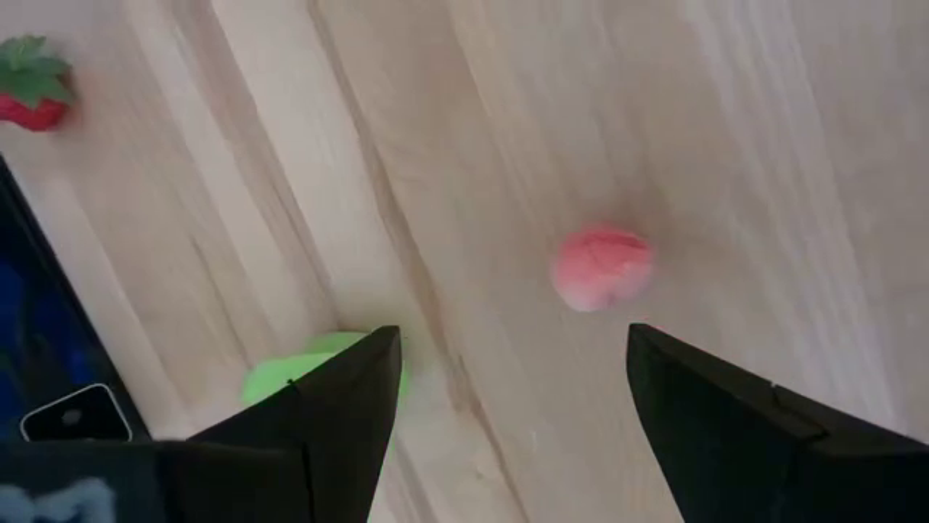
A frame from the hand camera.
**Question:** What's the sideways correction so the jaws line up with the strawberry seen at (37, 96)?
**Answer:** left: 21.2 cm

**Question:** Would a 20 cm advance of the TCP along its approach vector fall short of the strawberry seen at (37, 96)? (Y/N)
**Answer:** N

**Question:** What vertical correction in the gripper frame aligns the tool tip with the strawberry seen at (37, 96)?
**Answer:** up: 5.3 cm

